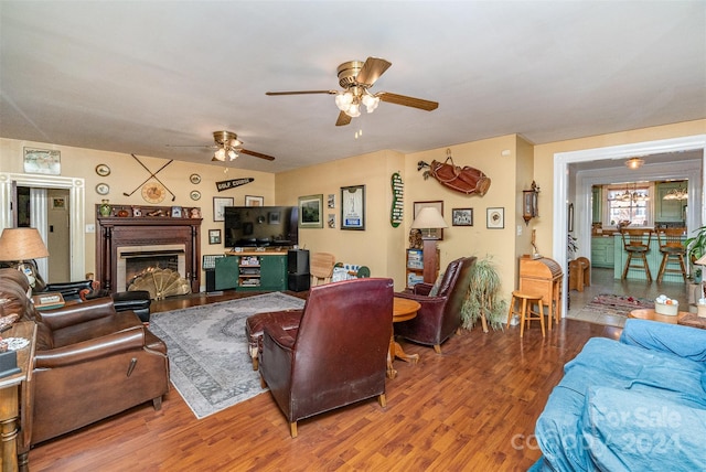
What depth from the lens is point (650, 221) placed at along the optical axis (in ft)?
27.2

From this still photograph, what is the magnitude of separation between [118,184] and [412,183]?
4.89 m

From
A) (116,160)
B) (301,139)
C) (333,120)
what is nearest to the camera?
(333,120)

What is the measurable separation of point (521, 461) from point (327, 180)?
5110 mm

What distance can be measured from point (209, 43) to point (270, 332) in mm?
1950

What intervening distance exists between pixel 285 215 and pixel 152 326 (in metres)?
3.11

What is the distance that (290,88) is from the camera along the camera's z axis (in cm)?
281

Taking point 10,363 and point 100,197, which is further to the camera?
point 100,197

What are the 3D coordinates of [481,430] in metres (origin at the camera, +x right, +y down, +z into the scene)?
(0.82, 1.24, 2.07)

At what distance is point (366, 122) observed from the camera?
12.4ft

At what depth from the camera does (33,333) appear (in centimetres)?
168

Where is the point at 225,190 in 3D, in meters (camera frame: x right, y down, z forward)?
(-2.60, -0.94, 6.62)

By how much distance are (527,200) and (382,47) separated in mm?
3270

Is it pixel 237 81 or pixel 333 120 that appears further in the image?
pixel 333 120

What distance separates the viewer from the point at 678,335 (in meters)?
2.00

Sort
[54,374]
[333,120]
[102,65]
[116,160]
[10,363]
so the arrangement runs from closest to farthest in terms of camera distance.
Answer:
[10,363]
[54,374]
[102,65]
[333,120]
[116,160]

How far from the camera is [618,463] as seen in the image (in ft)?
3.64

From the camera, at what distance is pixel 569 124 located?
3.72m

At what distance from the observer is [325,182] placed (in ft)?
20.2

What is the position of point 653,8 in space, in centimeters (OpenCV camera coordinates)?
(164, -124, 177)

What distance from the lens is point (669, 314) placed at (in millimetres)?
2584

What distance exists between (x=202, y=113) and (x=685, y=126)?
5.34 meters
